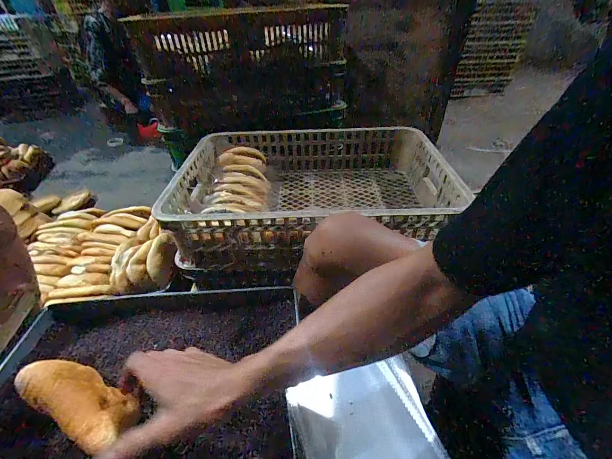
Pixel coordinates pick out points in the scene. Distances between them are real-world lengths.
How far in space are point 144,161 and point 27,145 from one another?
51.5cm

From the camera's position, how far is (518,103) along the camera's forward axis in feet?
1.434

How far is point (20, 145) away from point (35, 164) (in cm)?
10.2

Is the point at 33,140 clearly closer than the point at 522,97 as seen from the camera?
No

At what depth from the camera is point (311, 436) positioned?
1.141ft

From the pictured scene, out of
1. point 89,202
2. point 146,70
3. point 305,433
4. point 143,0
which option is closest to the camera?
point 305,433

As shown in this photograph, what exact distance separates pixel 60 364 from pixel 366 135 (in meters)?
0.770

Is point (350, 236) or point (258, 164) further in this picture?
point (258, 164)

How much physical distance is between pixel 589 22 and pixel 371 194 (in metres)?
0.495

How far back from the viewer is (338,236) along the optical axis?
46.6 cm

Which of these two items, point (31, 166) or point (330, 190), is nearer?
point (330, 190)

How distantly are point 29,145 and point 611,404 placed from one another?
6.730 feet

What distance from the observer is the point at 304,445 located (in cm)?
34.1

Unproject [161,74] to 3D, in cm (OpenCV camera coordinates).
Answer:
(-39.9, -42.7, 79.5)

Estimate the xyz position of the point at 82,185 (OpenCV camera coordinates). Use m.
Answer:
(-1.212, -0.237, 1.565)

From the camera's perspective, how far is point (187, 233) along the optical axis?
55.4 centimetres

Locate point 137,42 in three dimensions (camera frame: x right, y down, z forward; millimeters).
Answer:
(-437, -485, 750)

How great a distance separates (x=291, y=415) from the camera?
0.356m

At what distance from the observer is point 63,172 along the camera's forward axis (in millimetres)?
1498

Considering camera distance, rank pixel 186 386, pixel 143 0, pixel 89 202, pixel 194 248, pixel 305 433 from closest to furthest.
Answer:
pixel 186 386
pixel 305 433
pixel 194 248
pixel 143 0
pixel 89 202

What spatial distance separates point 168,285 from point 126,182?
1173 mm

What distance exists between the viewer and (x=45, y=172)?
1.455 metres

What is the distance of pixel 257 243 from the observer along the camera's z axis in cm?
56.7
